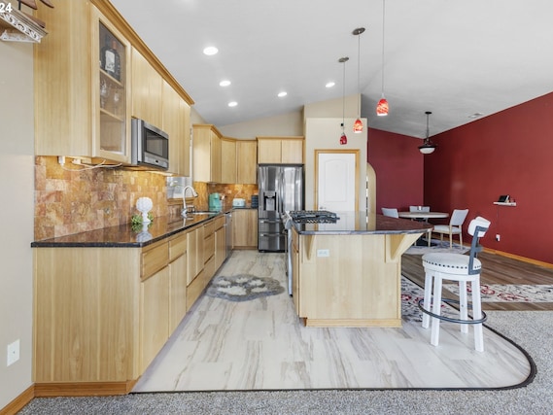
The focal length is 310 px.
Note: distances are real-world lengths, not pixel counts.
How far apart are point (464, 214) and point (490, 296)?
11.8ft

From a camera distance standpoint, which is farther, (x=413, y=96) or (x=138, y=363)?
(x=413, y=96)

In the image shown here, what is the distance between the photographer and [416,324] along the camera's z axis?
2746mm

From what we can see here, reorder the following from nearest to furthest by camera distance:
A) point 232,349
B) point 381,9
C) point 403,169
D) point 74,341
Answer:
point 74,341, point 232,349, point 381,9, point 403,169

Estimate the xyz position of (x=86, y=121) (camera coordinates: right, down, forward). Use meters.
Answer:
(-1.09, -0.49, 1.77)

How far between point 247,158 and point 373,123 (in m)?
4.02

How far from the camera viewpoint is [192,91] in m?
4.60

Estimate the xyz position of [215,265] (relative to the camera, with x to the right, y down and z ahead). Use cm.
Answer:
(-81, 77, 404)

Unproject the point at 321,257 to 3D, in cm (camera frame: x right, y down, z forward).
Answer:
(39, 43, 266)

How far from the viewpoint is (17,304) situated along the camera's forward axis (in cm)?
164

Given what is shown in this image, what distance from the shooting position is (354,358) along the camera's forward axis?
2167mm

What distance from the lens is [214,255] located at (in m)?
3.94

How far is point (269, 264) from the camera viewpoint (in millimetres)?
5040

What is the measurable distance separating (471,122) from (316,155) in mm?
3738

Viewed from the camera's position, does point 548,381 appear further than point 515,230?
No

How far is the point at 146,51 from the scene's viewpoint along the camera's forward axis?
2.45 meters

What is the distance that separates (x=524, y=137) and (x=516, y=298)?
3.47 metres

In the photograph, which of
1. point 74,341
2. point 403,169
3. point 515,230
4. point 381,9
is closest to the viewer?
point 74,341

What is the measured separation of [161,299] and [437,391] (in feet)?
5.96

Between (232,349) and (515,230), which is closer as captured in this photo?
(232,349)

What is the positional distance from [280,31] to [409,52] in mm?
2276

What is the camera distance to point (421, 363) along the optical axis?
2.09m

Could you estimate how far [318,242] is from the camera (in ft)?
8.69
